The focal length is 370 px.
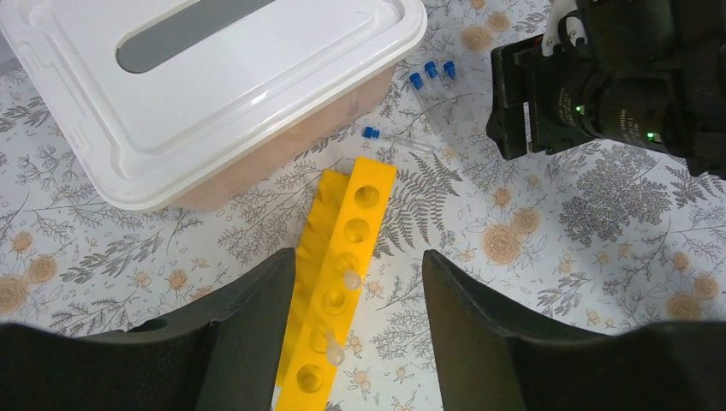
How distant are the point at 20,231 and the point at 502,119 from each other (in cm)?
51.4

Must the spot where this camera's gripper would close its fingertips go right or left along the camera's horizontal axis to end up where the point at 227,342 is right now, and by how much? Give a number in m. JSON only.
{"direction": "left", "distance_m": 0.026}

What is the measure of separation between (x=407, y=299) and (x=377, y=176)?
0.149m

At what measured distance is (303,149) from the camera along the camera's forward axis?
41.1 cm

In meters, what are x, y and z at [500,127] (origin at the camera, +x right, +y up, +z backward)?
(0.124, 0.075, -0.336)

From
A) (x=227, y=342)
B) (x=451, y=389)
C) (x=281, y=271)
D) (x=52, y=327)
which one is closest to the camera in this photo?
(x=227, y=342)

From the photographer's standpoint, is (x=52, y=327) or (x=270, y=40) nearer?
(x=270, y=40)

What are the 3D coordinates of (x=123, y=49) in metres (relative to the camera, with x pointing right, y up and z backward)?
(-0.185, 0.123, -0.279)

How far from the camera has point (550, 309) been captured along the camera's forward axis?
40.9cm

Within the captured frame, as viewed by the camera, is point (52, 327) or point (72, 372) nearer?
point (72, 372)

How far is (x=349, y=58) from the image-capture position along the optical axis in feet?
0.939

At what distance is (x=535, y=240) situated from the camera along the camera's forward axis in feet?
1.390

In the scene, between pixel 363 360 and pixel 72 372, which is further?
pixel 363 360

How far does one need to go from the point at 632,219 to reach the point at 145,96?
518mm

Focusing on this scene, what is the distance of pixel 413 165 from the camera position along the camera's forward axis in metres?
0.434

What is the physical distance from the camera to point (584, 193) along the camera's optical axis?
438 millimetres

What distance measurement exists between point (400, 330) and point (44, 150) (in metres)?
0.450

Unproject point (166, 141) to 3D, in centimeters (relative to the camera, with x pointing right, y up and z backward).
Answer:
(-14.5, 5.0, -26.7)

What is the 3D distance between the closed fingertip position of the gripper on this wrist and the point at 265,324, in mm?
53

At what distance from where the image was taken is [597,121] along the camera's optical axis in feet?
0.848

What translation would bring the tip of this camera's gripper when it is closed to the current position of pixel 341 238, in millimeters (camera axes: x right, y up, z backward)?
(-19, -6, -172)

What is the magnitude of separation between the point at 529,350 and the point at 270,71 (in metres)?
0.276

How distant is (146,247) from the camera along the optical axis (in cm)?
40.0

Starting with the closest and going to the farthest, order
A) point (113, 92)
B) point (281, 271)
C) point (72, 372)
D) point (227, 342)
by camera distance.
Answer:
point (72, 372)
point (227, 342)
point (281, 271)
point (113, 92)

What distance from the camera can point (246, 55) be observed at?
281mm

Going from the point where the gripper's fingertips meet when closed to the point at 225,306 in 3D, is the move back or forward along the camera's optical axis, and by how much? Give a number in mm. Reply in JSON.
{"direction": "back", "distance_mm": 62}

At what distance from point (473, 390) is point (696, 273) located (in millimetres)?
501
